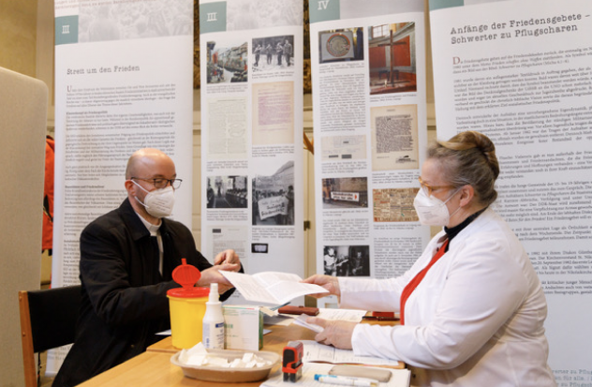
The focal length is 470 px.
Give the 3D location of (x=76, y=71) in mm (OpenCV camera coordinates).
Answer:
(-1667, -924, 3533)

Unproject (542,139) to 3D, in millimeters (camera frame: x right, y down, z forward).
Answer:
(1491, -328, 2812)

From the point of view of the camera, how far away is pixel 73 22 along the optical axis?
355cm

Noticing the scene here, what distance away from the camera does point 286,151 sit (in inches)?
127

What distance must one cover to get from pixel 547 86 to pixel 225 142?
2.10 meters

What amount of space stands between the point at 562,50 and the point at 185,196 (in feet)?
8.53

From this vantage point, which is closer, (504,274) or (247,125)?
(504,274)

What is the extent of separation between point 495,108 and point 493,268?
5.83ft

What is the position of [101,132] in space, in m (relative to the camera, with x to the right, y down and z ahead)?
(-1.46, -0.46, 3.49)

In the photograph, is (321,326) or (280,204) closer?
(321,326)

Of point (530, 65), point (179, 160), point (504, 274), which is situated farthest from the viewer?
point (179, 160)

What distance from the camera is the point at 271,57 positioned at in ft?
10.7

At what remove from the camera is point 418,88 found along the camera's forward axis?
3029 millimetres

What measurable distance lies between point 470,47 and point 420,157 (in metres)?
0.76

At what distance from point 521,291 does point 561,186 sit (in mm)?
1658

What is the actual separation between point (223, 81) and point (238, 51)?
0.24m

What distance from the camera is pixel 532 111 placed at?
2832 mm

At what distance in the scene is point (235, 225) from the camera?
3.27 metres

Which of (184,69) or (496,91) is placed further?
(184,69)

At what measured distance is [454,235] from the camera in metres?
1.71

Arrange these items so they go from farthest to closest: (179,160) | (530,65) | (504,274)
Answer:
(179,160) → (530,65) → (504,274)

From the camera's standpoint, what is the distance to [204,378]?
1.23 metres

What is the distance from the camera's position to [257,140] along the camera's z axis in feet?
10.7
